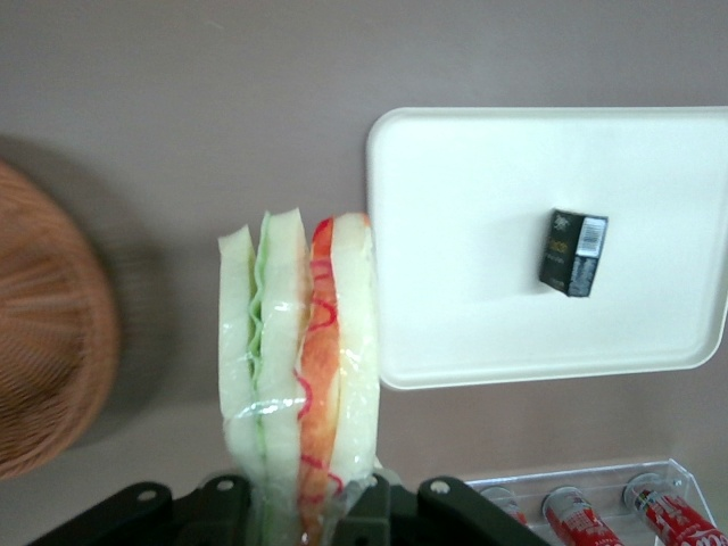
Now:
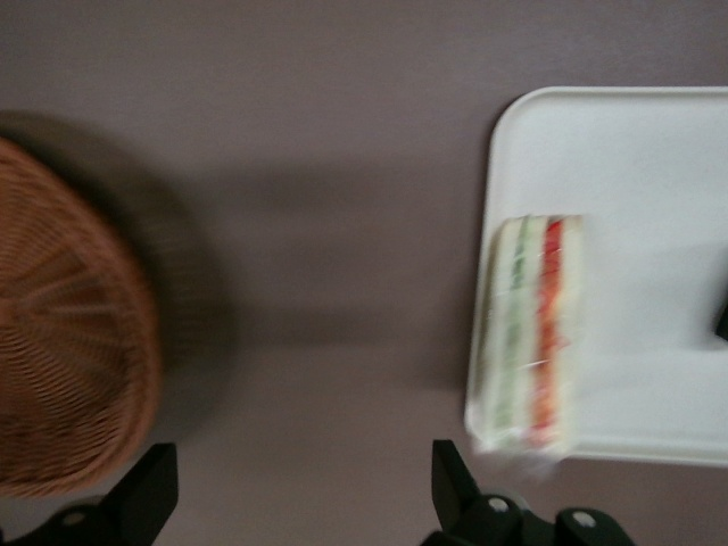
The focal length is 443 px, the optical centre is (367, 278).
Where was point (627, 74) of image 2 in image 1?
[453, 100]
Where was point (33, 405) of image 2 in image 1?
out of view
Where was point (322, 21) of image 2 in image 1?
[236, 63]
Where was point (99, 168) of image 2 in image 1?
[50, 180]
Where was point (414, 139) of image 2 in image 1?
[312, 148]
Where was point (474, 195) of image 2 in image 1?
[360, 188]
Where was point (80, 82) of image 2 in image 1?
[33, 109]
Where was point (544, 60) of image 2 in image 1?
[397, 91]
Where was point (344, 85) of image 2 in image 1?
[256, 110]
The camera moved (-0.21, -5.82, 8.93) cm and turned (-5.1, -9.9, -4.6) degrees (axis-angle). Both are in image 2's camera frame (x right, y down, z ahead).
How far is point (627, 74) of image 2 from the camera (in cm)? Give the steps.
Same point in image 1: (453, 100)
Lens distortion: small
Without the rotation = (453, 100) rotated by (5.1, 9.9, 4.6) degrees = (559, 52)
Disparity in x = 559 - 627 = -68 px
Pixels from centre = 559 - 367 = 192 px
Depth = (focal length * move right - pixels from centre * move ahead) / disparity = (443 * (-0.21) - 192 * 8.93) / (-68) = (-93.03 - 1714.56) / (-68) = -1807.59 / (-68) = 26.6 cm
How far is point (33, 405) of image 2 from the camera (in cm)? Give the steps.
Same point in image 1: out of view, so can't triangulate
Estimated depth ≈ 36.6 cm
